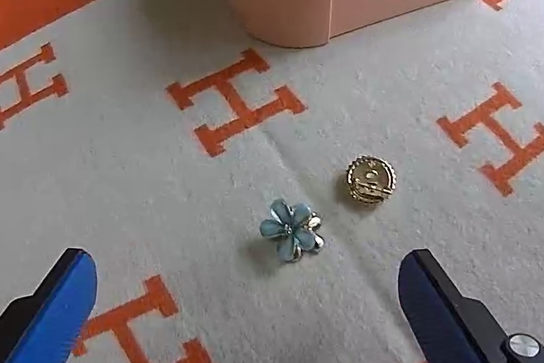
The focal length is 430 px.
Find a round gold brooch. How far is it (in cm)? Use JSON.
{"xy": [372, 181], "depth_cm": 15.8}
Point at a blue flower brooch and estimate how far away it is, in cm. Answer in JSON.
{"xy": [291, 230], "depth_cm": 14.7}
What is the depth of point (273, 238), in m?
0.153
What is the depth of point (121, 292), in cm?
15.1
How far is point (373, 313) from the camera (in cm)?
13.8
